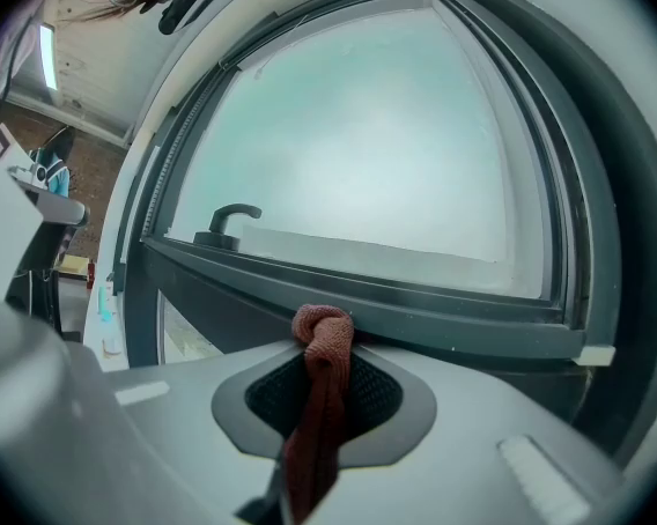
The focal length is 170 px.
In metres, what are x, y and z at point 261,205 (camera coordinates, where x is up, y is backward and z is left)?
(0.090, -0.256, 0.106)

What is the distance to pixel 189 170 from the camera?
1.453ft

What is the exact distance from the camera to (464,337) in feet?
0.216

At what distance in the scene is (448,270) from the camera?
146 mm

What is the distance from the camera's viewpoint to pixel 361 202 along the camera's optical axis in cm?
18.9

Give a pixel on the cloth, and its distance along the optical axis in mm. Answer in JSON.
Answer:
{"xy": [322, 344], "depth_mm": 86}

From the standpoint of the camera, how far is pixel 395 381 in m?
0.062

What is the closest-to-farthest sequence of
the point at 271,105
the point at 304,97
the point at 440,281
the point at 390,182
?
the point at 440,281
the point at 390,182
the point at 304,97
the point at 271,105

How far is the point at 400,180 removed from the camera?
0.172 metres

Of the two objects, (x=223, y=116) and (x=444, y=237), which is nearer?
(x=444, y=237)

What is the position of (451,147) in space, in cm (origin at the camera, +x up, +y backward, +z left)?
(12.9, -14.8, -14.0)

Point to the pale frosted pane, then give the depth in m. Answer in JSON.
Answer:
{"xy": [354, 137], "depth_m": 0.200}

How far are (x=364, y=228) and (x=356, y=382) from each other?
0.481 ft

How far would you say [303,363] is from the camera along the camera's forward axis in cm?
8.6

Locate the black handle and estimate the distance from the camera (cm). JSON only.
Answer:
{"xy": [219, 221], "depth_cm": 24.5}

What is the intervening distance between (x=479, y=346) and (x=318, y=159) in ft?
0.847

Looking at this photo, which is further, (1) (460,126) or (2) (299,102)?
(2) (299,102)

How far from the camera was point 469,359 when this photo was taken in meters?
0.064

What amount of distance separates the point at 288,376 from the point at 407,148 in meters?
0.240
